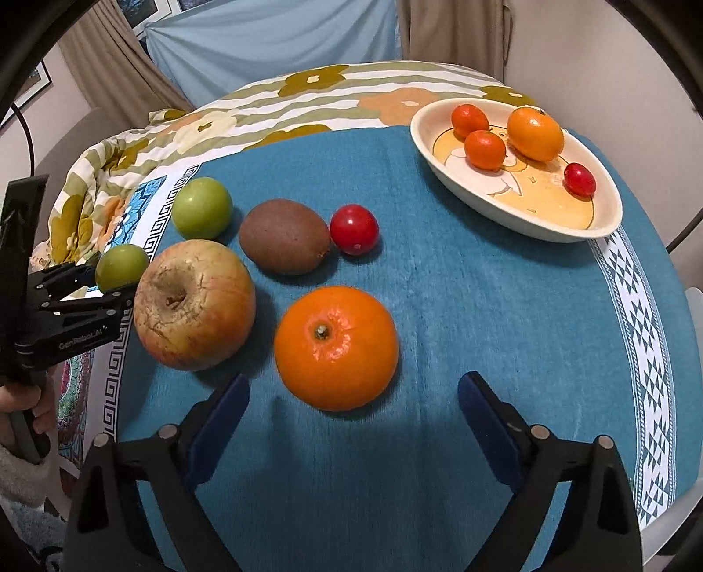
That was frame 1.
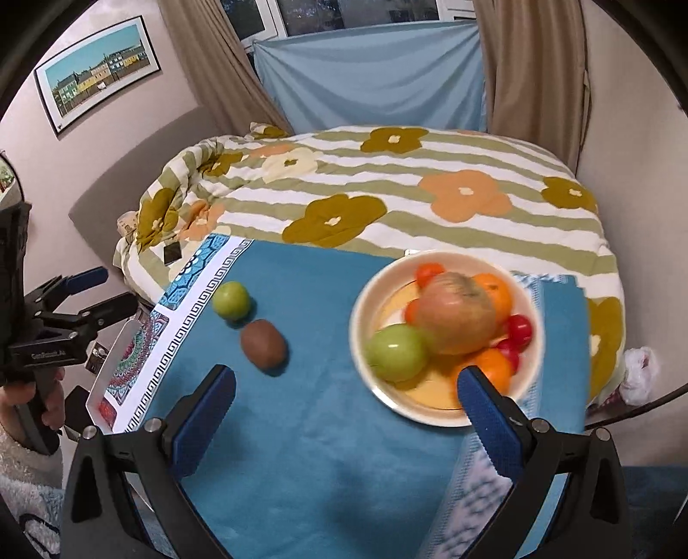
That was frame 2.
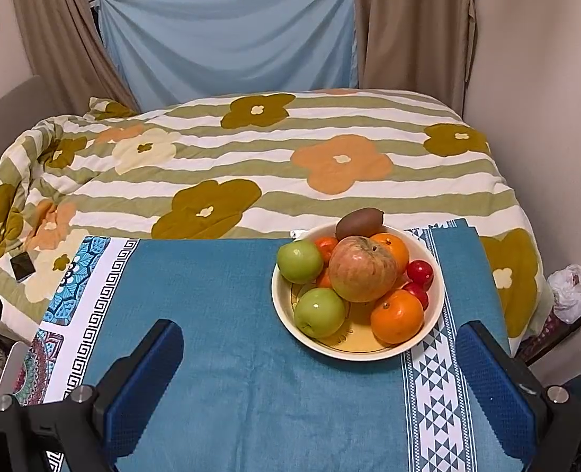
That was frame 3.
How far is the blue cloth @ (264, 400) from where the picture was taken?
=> 30.7cm
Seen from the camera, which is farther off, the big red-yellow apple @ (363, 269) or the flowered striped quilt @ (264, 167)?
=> the flowered striped quilt
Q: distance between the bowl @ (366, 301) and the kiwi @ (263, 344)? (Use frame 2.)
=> 12.0cm
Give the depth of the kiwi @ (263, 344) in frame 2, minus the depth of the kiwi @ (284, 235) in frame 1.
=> 12.7cm
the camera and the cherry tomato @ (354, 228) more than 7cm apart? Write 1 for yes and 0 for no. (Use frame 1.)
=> 1
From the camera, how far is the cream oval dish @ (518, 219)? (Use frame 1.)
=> 13.1cm
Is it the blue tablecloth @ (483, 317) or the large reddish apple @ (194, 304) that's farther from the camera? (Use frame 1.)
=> the blue tablecloth
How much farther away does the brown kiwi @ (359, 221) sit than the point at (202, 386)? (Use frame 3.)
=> 6.5cm
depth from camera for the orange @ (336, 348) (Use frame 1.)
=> 10.2cm
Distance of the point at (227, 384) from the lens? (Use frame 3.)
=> 32.3cm
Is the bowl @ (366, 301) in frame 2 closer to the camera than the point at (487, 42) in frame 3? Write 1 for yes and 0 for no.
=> 1
